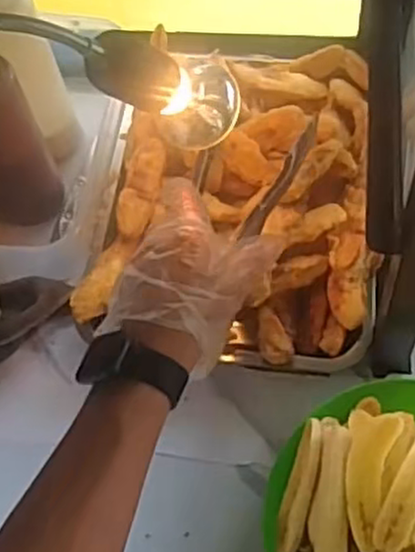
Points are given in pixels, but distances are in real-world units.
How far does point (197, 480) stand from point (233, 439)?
4.2 cm

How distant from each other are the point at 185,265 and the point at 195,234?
0.025 metres

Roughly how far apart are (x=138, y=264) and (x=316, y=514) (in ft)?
0.702

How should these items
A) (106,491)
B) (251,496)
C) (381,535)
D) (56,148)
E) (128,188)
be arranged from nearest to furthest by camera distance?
(106,491)
(381,535)
(251,496)
(128,188)
(56,148)

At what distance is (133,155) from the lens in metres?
0.667

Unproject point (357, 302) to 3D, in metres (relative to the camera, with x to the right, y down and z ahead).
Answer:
(0.125, 0.021, 0.593)

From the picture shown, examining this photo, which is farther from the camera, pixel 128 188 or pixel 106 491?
pixel 128 188

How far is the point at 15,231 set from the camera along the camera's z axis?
710mm

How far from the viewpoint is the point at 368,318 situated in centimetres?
60.1

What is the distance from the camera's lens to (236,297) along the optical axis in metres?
0.508

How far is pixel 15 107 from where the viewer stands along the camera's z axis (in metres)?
0.595

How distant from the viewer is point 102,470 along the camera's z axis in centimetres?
41.2

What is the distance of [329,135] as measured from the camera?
2.102 ft

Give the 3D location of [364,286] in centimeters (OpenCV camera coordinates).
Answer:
(13.2, 0.8, 59.6)

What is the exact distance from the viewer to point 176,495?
59.0 centimetres

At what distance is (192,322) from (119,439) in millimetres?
87

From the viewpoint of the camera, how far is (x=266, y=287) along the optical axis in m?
0.585

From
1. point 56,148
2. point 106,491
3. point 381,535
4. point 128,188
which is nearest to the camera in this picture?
point 106,491

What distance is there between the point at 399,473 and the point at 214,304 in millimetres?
169

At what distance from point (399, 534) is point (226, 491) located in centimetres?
15.5

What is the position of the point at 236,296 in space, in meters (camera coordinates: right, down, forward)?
(0.021, 0.014, 0.509)

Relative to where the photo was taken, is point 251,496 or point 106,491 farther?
point 251,496

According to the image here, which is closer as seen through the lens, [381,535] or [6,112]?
[381,535]
